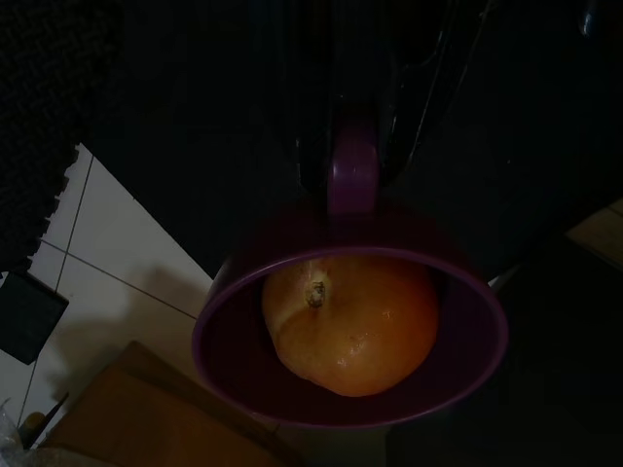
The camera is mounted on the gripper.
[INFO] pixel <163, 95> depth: 479 mm.
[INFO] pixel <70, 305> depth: 767 mm.
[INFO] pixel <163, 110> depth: 490 mm.
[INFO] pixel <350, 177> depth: 75 mm.
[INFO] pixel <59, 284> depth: 748 mm.
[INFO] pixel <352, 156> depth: 73 mm.
